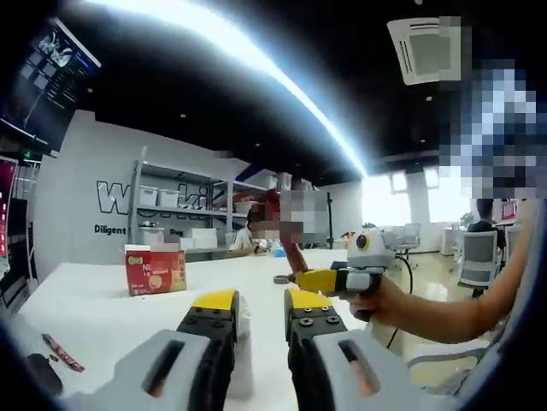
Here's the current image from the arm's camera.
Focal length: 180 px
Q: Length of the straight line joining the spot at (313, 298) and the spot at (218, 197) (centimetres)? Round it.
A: 344 cm
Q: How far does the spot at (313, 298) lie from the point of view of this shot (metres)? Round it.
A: 0.09 m
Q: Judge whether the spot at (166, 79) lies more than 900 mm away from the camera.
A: yes
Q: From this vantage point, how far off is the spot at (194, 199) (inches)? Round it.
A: 120 in
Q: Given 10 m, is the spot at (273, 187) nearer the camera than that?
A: yes
